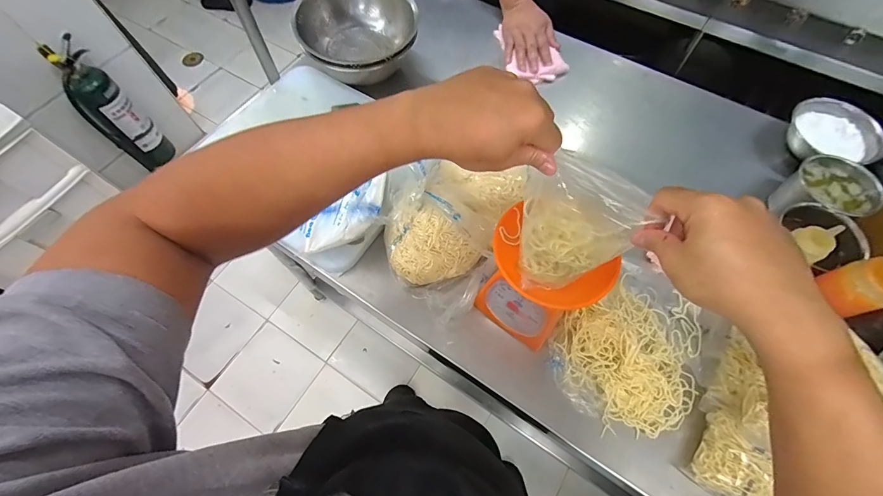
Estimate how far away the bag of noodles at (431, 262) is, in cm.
59.5
